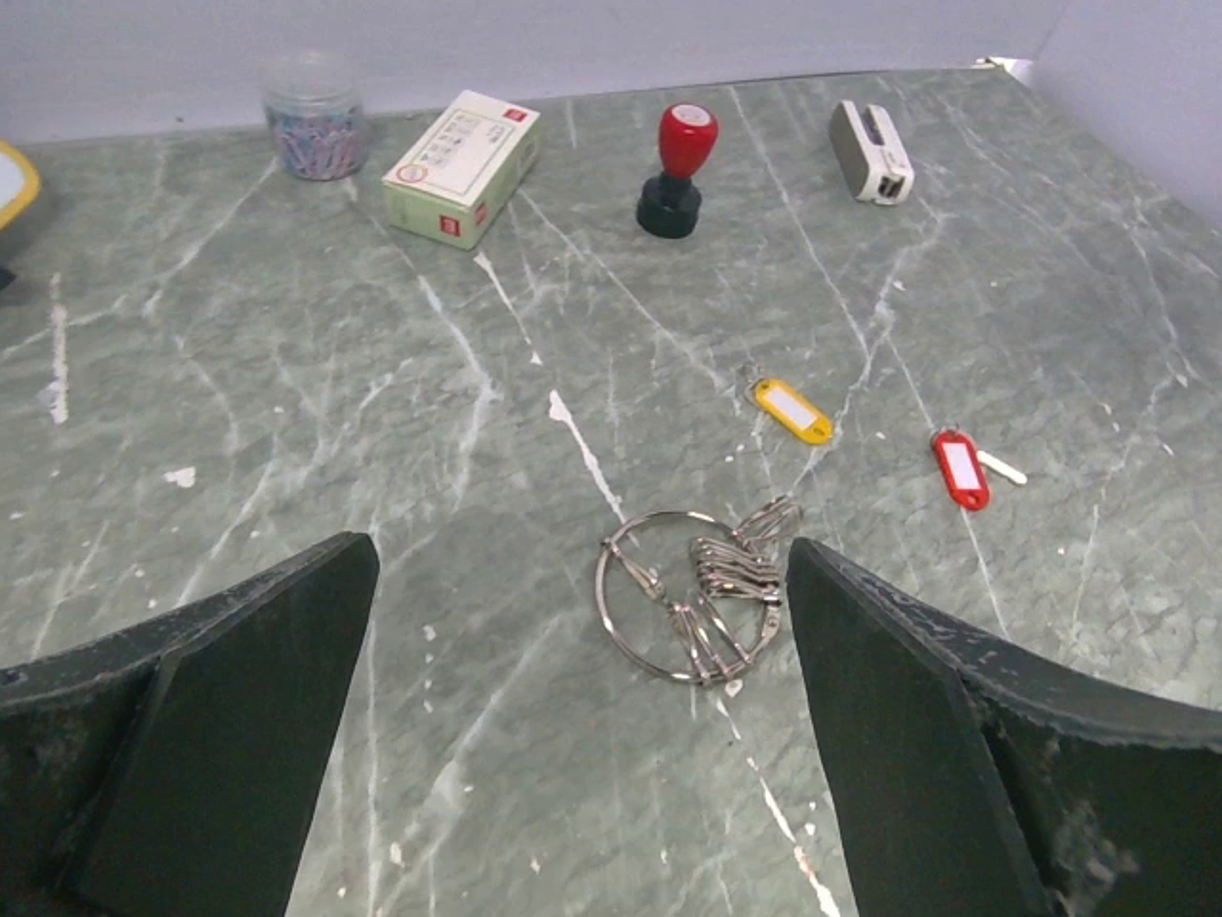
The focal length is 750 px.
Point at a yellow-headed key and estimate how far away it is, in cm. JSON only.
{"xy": [793, 409], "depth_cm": 40.8}
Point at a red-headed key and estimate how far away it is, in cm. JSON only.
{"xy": [959, 469], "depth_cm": 40.3}
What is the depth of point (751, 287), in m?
0.474
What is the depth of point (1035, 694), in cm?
7.2
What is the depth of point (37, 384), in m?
0.349
